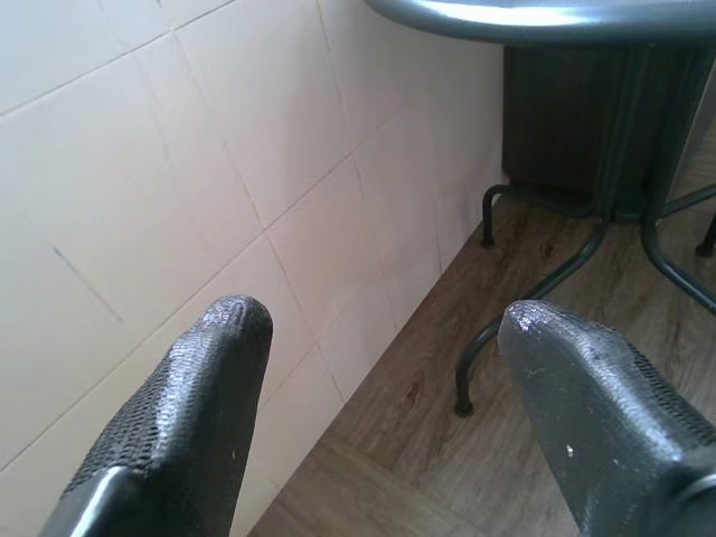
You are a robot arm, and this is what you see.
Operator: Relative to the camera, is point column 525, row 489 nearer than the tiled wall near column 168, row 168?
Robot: No.
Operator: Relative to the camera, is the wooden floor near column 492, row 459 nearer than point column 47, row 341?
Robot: No.
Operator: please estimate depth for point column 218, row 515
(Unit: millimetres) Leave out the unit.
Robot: 68
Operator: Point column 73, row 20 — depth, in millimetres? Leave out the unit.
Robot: 342
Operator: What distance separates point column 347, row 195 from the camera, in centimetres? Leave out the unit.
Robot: 68.7
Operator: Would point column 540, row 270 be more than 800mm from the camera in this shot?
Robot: Yes.
